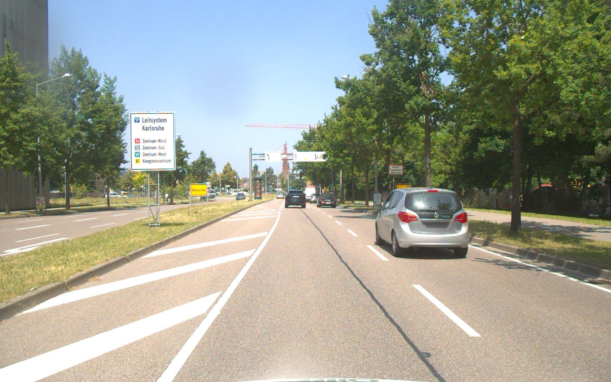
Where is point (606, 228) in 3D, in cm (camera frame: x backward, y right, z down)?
(-1727, 996, 129)

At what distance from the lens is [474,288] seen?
8.13m

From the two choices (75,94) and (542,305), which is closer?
(542,305)

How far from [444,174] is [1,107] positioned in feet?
137

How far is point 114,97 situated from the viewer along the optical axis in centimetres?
4703

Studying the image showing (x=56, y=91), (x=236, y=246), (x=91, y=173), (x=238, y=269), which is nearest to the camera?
(x=238, y=269)

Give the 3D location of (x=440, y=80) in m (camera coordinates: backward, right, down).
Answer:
(-27.29, 6.90, -5.43)

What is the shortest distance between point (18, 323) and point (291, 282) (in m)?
3.96

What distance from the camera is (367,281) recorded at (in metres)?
8.45

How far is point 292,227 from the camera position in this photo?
67.8ft

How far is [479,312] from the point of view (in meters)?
6.47

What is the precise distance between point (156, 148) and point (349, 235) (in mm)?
7571

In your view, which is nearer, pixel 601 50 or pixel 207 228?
pixel 601 50

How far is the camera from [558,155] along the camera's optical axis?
33.8m

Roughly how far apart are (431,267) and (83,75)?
41493mm

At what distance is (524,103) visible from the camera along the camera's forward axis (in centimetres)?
1489

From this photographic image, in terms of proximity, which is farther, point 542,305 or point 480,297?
point 480,297

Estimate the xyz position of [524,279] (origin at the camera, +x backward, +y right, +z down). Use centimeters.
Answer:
(-867, 361, 148)

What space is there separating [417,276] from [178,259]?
5092 mm

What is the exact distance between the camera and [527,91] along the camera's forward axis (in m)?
14.8

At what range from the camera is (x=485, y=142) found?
118ft

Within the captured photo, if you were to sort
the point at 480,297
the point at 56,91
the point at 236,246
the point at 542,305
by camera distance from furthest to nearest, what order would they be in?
the point at 56,91, the point at 236,246, the point at 480,297, the point at 542,305

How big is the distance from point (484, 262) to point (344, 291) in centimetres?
446
